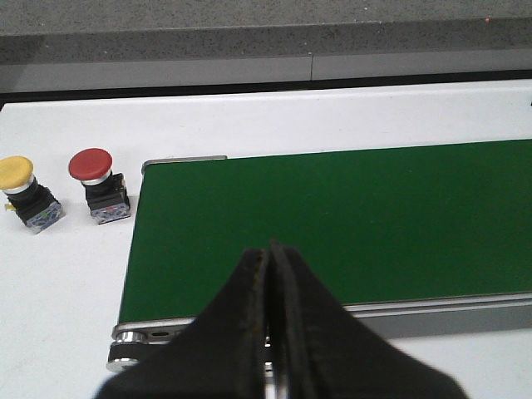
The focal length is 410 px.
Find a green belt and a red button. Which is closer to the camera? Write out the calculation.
Green belt: pixel (357, 216), depth: about 33.6 cm
Red button: pixel (92, 165), depth: about 37.3 cm
Compare the depths: 33.6 < 37.3
Answer: green belt
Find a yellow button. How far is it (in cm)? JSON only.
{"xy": [18, 172], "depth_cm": 36.9}
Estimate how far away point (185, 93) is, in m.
0.558
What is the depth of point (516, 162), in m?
0.370
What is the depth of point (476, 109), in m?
0.521
